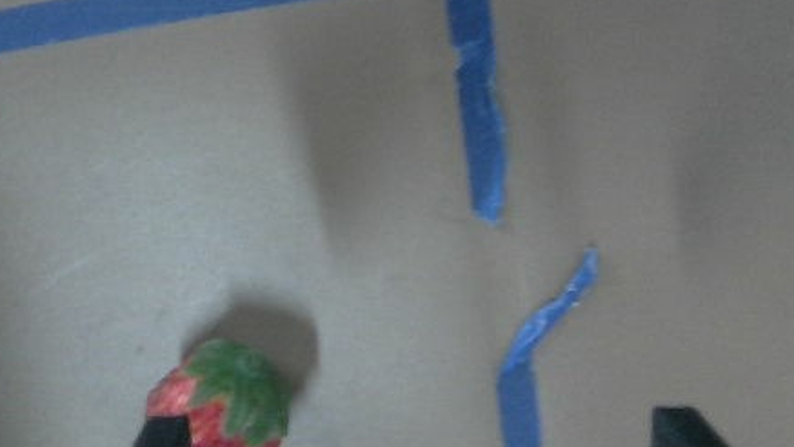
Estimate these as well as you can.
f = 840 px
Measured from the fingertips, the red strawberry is 5 centimetres away.
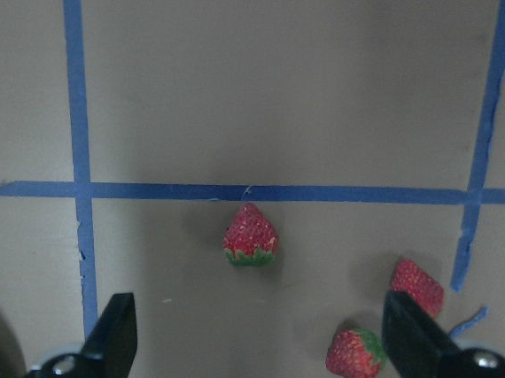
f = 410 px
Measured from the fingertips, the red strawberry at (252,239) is 7 centimetres away.
